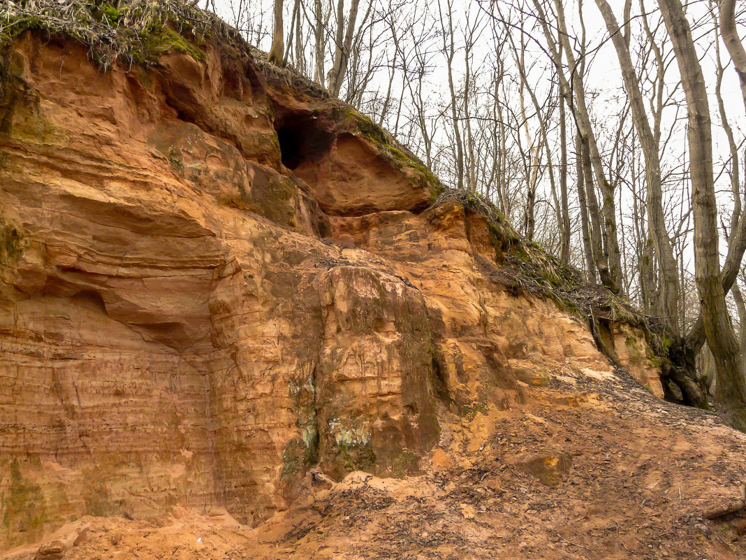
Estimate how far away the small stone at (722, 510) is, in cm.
430.9
